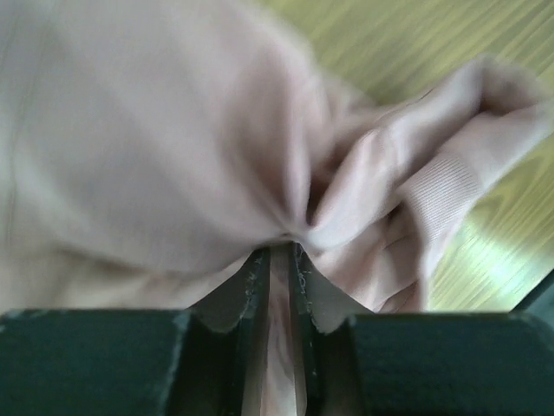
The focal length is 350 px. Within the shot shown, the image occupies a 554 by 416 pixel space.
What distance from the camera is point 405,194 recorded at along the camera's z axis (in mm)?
157

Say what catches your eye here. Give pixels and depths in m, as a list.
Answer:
- pink shirt (147, 147): 0.152 m

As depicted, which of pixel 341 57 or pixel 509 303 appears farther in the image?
pixel 509 303

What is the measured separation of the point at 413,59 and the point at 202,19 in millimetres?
106

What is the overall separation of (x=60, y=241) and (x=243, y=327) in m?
0.131

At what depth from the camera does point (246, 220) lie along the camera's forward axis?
6.38 inches

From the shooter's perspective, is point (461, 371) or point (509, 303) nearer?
point (461, 371)

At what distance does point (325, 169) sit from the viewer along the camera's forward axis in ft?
0.521

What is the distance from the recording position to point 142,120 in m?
0.149

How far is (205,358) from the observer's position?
0.150ft

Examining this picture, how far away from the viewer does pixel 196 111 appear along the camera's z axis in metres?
0.153

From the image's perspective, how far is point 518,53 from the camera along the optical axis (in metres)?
0.193

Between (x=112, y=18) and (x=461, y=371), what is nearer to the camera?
(x=461, y=371)

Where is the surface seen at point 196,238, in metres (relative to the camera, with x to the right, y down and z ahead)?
(-0.039, 0.014, 0.165)

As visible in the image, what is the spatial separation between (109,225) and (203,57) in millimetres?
87

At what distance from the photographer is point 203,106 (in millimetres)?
152

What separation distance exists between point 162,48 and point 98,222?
8.3cm

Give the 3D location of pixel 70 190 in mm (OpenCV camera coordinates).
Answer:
(-94, -8, 156)
